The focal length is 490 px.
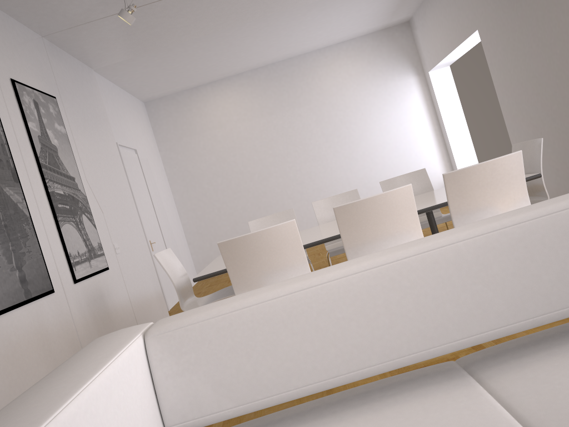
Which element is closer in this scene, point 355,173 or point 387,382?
point 387,382

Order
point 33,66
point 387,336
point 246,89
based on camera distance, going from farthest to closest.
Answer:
point 246,89, point 33,66, point 387,336

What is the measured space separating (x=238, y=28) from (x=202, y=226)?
3854 mm

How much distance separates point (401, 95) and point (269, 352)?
8671mm

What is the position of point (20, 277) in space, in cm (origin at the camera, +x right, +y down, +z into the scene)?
(-179, 51, 335)

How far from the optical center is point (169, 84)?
855 centimetres

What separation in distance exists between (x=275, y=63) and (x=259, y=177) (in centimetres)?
215

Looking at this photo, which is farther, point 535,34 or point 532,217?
point 535,34

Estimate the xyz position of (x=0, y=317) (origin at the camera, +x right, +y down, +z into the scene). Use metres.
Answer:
(-1.75, 0.70, 3.05)

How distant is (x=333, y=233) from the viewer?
11.2ft

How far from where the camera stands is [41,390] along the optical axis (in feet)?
3.08

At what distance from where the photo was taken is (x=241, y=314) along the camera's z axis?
3.96 feet

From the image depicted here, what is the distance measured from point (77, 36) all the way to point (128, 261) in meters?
2.47

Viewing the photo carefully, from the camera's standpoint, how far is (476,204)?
9.46 feet

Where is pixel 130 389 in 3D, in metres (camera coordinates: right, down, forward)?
(-0.33, 0.40, 1.07)

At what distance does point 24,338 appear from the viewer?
3216mm

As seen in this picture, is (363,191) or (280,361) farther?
(363,191)

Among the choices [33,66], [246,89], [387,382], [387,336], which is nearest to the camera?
[387,336]

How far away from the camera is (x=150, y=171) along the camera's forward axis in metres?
8.22

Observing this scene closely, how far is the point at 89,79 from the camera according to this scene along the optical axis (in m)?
6.04

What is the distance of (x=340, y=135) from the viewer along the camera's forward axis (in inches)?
364

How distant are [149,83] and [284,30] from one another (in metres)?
2.40

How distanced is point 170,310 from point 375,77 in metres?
5.58
